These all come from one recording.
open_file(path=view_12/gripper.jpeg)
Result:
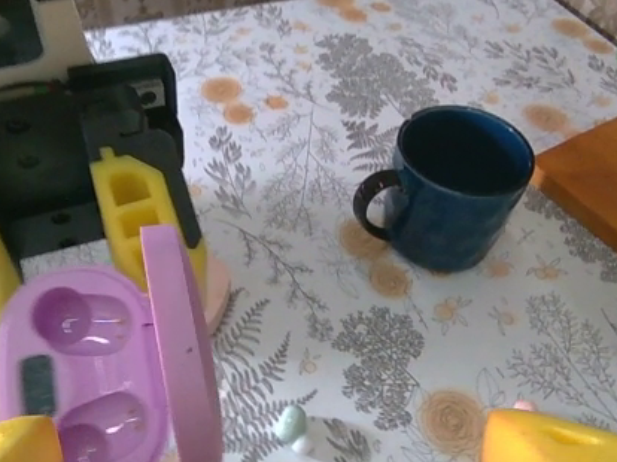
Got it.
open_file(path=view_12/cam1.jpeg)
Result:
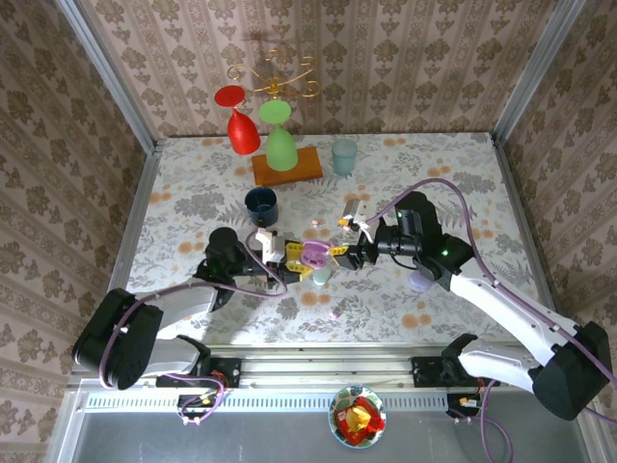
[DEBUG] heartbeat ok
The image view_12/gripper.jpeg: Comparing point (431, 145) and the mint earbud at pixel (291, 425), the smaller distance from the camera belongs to the mint earbud at pixel (291, 425).
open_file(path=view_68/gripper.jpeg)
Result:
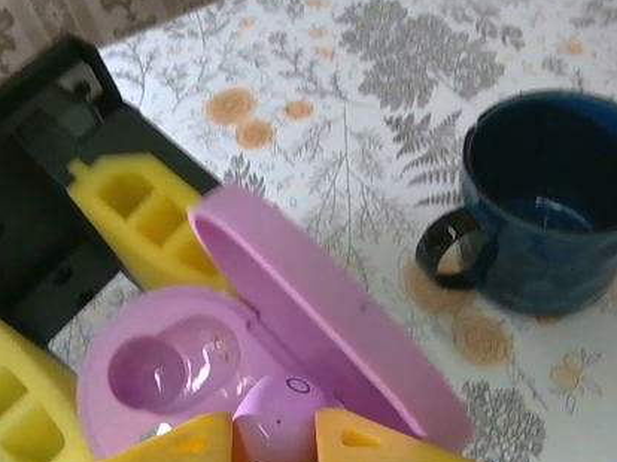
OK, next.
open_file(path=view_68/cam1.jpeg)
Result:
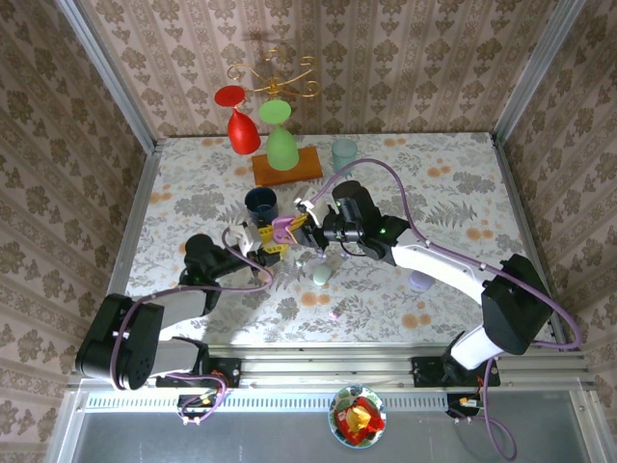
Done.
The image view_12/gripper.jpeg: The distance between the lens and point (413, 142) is 42 cm.
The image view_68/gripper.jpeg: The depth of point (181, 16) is 53 cm.
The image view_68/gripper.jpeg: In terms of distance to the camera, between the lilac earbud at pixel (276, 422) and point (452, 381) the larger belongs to point (452, 381).
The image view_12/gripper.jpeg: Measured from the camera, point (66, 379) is 14 cm away.
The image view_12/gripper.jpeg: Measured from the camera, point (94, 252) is 41 cm away.
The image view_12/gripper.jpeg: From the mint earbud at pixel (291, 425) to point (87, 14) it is 56 cm.
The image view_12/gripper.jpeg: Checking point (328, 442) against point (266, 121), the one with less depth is point (328, 442).
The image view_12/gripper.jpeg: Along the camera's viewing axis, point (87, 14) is 67 cm out.
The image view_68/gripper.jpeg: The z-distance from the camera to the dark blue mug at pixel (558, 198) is 34 cm.
